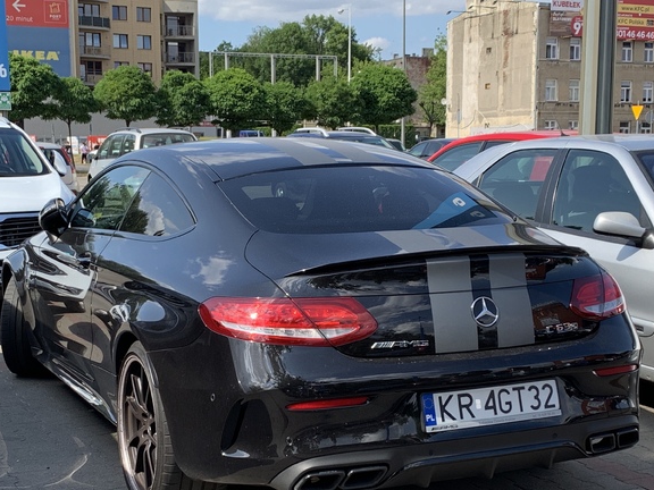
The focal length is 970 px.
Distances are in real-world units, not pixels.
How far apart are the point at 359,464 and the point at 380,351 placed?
39cm

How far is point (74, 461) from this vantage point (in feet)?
15.8

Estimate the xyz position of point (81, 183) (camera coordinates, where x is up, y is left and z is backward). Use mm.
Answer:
(2288, 9090, -35698)

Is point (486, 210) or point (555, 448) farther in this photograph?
point (486, 210)

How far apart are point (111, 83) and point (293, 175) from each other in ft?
216

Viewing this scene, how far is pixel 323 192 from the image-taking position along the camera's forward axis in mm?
4211

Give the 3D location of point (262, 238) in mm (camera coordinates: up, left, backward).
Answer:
(24, 247, -3713)

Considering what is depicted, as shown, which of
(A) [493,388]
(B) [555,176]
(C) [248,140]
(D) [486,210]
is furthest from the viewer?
(B) [555,176]

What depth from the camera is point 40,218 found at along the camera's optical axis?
227 inches

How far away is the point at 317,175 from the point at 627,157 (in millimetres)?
2441

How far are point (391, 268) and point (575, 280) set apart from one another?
0.77 metres

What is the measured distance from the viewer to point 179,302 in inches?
147

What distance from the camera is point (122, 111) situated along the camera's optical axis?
6714 cm

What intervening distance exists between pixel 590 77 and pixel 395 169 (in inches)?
286

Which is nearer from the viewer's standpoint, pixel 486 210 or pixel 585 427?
pixel 585 427

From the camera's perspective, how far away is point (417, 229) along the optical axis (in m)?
3.84

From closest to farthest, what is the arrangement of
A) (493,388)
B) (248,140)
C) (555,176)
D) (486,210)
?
(493,388)
(486,210)
(248,140)
(555,176)

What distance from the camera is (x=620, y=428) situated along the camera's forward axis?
3.66 meters

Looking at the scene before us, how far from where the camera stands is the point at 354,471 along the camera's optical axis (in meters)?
3.26

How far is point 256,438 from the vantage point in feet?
10.9

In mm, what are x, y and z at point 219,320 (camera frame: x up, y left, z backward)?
(-272, 386, -3471)

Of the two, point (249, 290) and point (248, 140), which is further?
point (248, 140)

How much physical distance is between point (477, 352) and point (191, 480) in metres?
1.20
